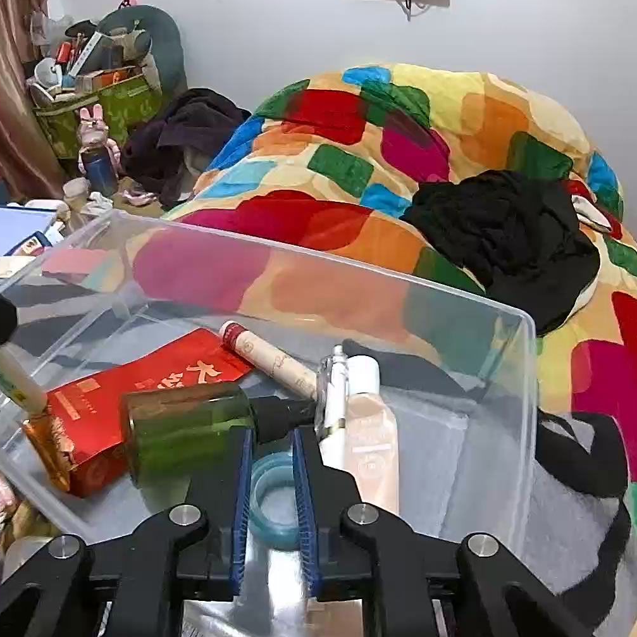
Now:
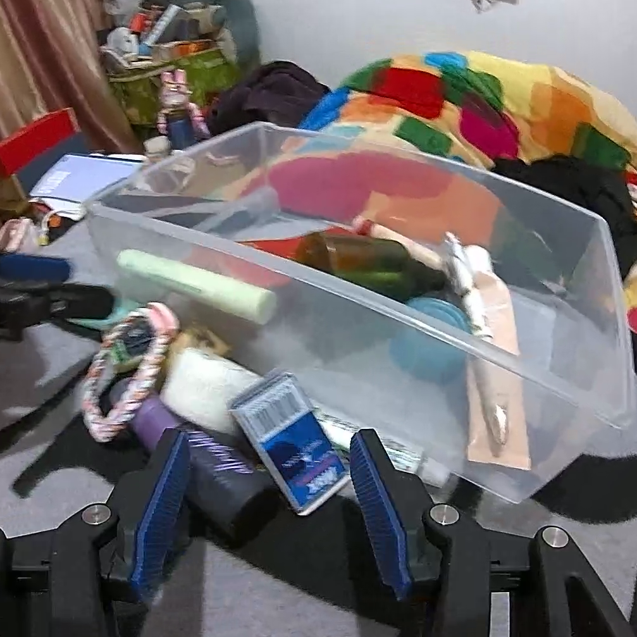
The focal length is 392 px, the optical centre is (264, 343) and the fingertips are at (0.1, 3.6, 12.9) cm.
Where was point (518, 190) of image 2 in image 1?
[414, 283]
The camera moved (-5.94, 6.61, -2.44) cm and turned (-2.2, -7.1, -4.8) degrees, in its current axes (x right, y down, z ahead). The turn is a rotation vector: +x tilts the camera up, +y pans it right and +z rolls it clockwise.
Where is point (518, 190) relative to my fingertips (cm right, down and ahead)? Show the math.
Same point in image 1: (414, 283)
Lens distortion: too large to triangulate
Depth by eye ≈ 18.3 cm
Right of the camera ≈ 15.0 cm
Down from the camera ≈ -9.0 cm
From the fingertips = (right, down, depth) - fingertips = (15.0, -9.0, 18.3) - (0.1, 3.6, 12.9) = (14.9, -12.6, 5.4) cm
Between the fingers? no
